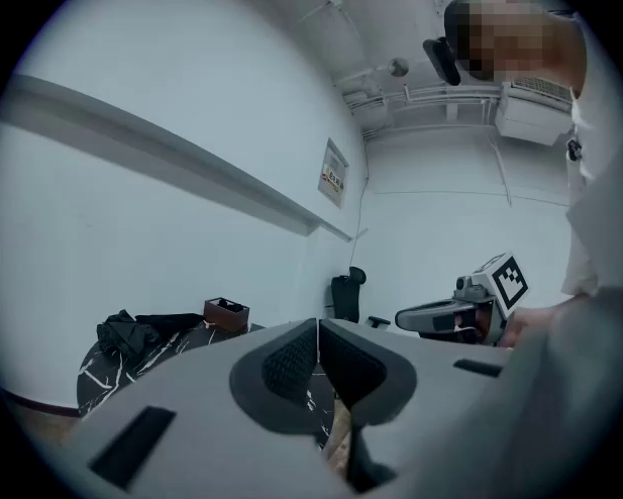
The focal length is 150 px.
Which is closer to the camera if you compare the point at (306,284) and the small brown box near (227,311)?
the small brown box near (227,311)
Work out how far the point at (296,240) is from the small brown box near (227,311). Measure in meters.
0.76 m
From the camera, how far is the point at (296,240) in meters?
1.24 m
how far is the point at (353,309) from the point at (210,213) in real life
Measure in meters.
1.55 m
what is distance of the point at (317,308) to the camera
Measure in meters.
1.46 m
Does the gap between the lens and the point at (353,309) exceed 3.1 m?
no
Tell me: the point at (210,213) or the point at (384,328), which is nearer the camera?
the point at (210,213)
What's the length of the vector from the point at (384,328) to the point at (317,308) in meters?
0.79 m
